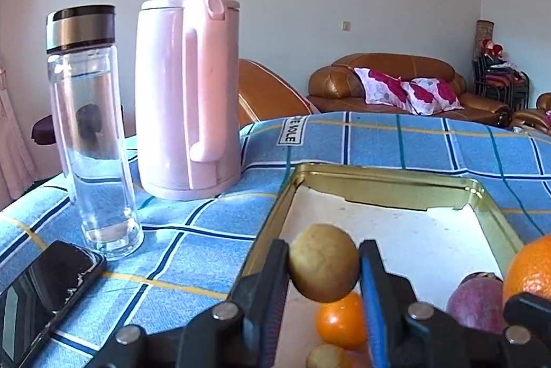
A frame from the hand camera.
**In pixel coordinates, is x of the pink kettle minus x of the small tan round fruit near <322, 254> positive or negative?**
Negative

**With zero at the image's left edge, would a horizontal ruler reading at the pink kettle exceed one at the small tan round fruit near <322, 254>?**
No

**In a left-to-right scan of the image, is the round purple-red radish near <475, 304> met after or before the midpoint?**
After

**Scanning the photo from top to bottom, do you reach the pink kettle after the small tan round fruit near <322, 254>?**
No

